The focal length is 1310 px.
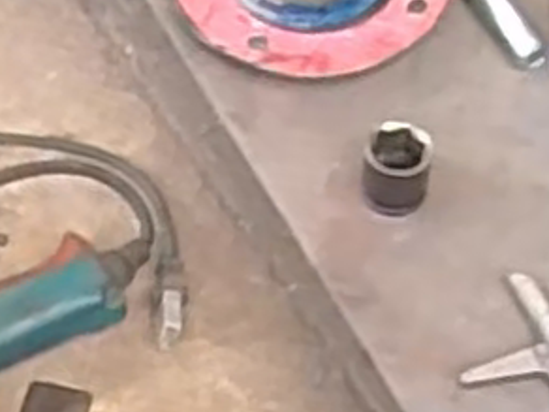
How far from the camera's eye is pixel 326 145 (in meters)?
0.697

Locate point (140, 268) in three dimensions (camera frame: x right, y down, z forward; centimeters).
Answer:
(-7.7, 3.5, 75.2)

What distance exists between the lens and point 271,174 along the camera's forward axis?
27.15 inches

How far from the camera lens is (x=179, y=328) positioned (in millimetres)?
730

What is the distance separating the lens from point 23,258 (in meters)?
0.777

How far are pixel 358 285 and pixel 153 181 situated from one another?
0.662ft

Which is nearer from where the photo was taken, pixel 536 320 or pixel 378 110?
pixel 536 320

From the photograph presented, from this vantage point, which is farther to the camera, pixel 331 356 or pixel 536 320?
pixel 331 356

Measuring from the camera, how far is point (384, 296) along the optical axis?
648 mm

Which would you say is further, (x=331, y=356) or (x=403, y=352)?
(x=331, y=356)

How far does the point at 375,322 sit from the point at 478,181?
0.101 meters

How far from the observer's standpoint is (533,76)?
0.727 meters

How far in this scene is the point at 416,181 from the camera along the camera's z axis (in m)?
0.669

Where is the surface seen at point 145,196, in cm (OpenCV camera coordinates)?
(-7.6, -0.6, 77.6)

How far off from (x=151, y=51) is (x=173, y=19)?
0.142 meters

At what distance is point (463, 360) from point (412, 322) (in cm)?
3.1

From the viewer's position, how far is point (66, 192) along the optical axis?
0.807 meters

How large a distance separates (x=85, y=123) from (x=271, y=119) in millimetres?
178

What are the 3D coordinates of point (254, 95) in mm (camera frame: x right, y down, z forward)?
(-11, -61, 715)

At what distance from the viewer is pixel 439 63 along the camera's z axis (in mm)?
726

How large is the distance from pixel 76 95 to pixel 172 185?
0.102 m
